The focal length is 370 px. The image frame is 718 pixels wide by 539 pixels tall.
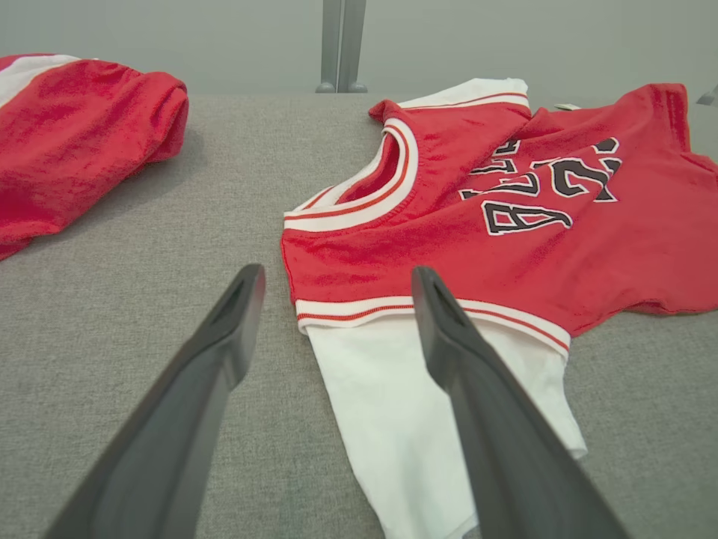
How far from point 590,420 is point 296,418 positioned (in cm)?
16.3

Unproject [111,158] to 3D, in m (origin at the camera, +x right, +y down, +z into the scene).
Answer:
(-0.169, -0.076, 0.231)

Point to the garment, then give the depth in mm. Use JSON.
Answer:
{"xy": [521, 225], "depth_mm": 280}

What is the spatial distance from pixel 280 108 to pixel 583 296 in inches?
12.97

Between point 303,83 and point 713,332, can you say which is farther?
point 303,83

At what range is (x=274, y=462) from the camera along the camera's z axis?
178mm

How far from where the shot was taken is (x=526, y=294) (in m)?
0.238

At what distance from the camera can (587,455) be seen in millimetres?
204

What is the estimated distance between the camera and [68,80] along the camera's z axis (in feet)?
0.785

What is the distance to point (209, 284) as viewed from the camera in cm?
22.6

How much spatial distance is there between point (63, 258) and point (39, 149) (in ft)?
0.236

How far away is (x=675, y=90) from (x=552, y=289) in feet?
1.054

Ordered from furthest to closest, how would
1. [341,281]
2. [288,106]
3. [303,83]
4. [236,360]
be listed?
1. [303,83]
2. [288,106]
3. [341,281]
4. [236,360]

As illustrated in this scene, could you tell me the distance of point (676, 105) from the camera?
1.290 feet

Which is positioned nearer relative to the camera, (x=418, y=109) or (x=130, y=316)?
(x=130, y=316)

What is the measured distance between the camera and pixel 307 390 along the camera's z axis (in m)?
0.199

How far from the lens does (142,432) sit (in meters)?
0.058

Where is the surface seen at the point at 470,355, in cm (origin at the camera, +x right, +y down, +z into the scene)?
(2.2, 1.7, 7.5)
